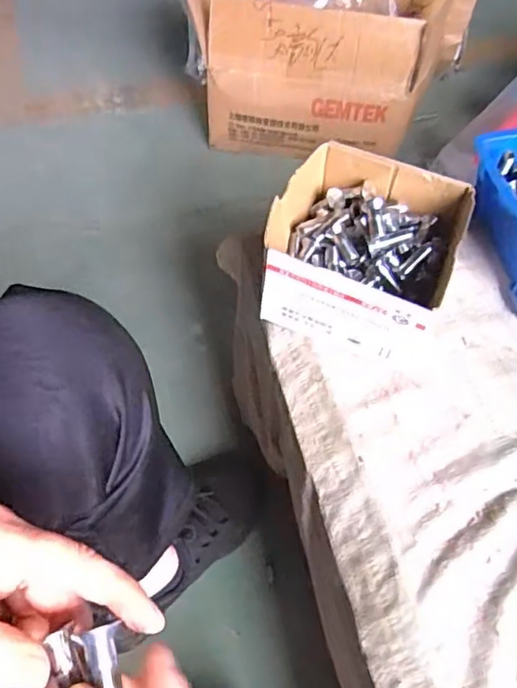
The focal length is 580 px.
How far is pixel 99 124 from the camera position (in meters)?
1.170

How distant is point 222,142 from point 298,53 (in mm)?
211

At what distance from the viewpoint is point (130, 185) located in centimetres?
103.2

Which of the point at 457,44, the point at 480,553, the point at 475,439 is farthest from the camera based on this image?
the point at 457,44

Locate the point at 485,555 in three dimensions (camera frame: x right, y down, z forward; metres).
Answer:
(0.151, 0.140, 0.388)

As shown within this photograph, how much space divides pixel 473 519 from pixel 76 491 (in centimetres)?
26.4

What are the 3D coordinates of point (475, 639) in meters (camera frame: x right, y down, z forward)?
(0.132, 0.180, 0.359)

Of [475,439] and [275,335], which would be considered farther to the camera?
[275,335]

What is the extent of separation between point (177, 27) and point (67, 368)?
130.2 centimetres

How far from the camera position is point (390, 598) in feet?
1.219

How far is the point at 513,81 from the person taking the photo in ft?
3.025

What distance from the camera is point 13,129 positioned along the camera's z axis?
1.124m

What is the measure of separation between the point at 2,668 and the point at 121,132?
3.510 feet

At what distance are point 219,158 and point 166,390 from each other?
47.7 cm

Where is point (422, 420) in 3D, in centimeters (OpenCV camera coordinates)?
(12.6, 5.9, 44.6)

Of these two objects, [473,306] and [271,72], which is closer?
[473,306]

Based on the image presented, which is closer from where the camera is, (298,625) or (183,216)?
(298,625)

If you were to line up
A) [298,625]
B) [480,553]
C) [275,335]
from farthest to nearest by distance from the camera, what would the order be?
[298,625]
[275,335]
[480,553]

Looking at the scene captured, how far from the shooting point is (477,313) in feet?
1.699

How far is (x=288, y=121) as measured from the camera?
1.028 metres

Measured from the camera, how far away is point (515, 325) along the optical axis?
0.499 metres

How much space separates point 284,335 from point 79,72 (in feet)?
4.047

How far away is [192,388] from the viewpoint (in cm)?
81.1
